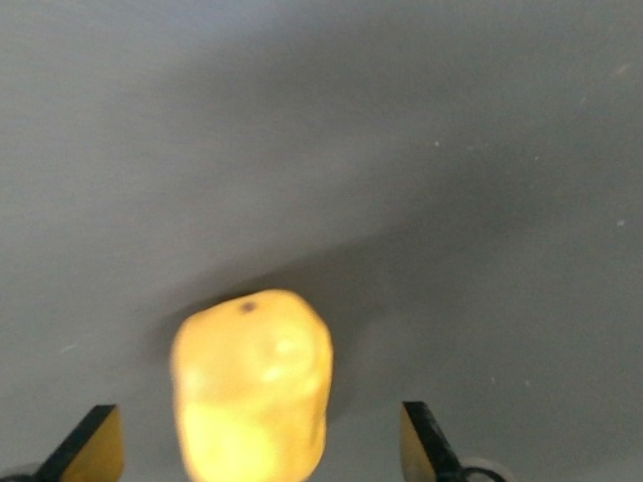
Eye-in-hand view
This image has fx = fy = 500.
Prompt: Where along the depth axis is pixel (325, 275), counting from the camera, in cm? Just the number.
Response: 21.0

Prompt: hey which is further back, pixel (638, 446) or pixel (30, 469)
Response: pixel (638, 446)

Prompt: What's the range from the camera to pixel (590, 446), in cm? Just the number.
Response: 28.1

Prompt: Taking depth into account, what's the distance between pixel (30, 469) and pixel (424, 70), in cm? Just the number.
Response: 24.6

Prompt: Estimate depth: pixel (5, 126). (Unit: cm) Just the number.
Response: 16.5

Prompt: I'd like the distance from the camera to pixel (424, 70). (Unit: cm) Just the number.
Response: 18.1

Prompt: Please estimate how far pixel (5, 126) lies from pixel (638, 446). (Unit: cm) Just the number.
Response: 34.8

